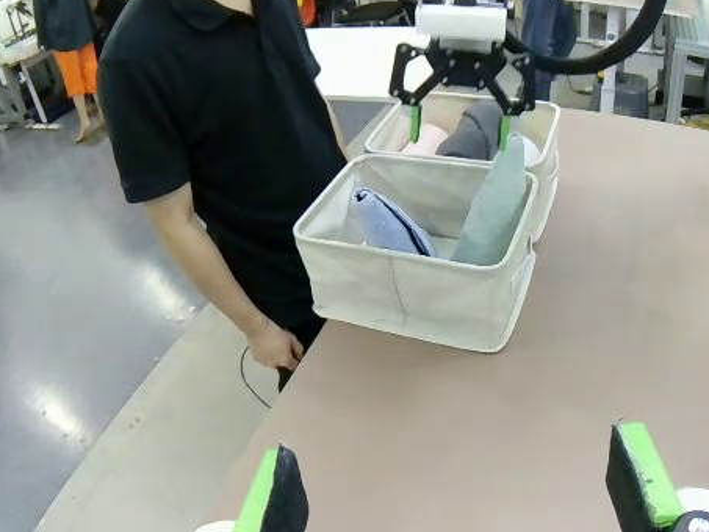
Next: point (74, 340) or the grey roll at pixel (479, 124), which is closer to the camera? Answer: grey roll at pixel (479, 124)
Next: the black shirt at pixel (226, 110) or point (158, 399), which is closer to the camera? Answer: black shirt at pixel (226, 110)
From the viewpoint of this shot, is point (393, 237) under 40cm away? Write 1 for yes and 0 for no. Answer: 0
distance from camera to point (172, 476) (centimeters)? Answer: 161.4
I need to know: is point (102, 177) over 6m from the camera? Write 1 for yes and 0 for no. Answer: 0
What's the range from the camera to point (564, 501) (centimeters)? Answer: 52.9
